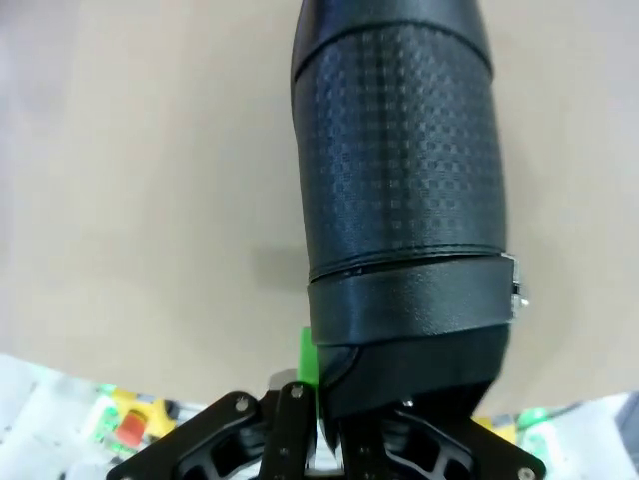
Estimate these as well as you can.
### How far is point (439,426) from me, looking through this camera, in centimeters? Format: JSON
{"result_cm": 8.8}

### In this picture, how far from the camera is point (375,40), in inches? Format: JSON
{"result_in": 3.5}

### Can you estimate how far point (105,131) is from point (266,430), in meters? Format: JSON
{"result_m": 0.192}

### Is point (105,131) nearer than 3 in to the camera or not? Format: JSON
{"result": false}

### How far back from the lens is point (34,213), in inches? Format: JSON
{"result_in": 8.4}

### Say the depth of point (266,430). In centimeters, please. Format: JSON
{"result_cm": 9.7}

